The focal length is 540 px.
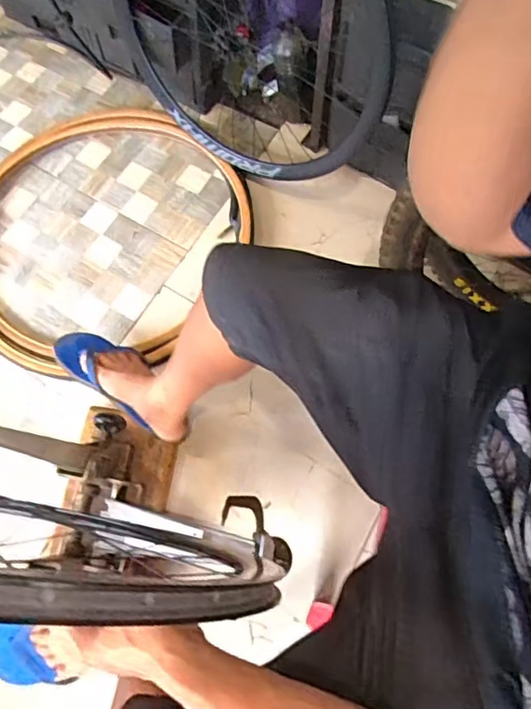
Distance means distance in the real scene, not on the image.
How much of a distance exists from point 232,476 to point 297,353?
53.1 centimetres

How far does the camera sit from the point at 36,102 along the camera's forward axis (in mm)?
1324

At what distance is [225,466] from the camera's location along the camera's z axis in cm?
105.3

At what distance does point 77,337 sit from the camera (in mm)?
1046

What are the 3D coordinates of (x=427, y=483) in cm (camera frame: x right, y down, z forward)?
(14.6, 11.1, 51.5)

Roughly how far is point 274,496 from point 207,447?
154mm

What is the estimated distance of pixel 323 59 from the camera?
0.947 meters

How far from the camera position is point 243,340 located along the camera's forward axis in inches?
24.96

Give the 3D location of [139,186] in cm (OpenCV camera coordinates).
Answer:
(-30.4, -40.7, 123.3)

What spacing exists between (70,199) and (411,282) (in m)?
0.941

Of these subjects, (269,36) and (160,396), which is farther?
(269,36)

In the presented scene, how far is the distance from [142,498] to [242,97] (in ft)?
3.167

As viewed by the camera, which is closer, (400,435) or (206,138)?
(400,435)

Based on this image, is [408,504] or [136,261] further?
[136,261]

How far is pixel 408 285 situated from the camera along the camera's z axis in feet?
1.880

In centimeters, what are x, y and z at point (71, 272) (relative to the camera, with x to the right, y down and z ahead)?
(-43.5, -18.7, 117.5)

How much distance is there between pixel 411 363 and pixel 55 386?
0.770 metres

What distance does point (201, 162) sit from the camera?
1262mm

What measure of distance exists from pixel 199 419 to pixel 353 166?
64.6 centimetres

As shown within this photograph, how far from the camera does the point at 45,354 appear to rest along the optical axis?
110.4 cm

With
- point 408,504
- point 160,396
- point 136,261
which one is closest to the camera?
point 408,504

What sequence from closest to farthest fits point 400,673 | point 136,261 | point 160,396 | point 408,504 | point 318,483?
point 400,673, point 408,504, point 160,396, point 318,483, point 136,261

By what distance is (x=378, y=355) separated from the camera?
1.815 ft
